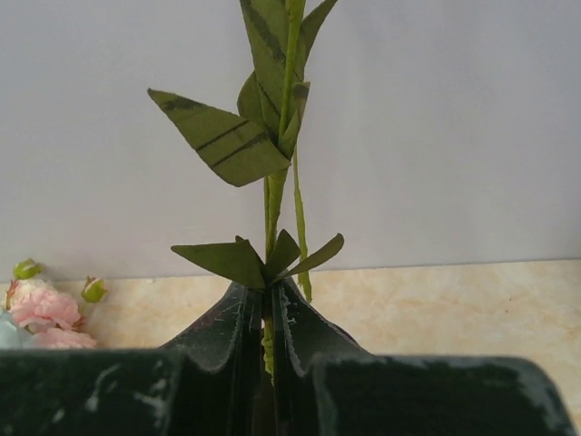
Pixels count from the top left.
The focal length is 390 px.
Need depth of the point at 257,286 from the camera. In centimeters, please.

11.7 cm

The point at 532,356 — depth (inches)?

14.3 in

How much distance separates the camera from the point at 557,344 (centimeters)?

36.5 cm

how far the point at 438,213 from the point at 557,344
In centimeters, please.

16.2 cm

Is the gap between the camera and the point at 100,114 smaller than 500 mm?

Yes

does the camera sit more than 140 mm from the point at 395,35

Yes

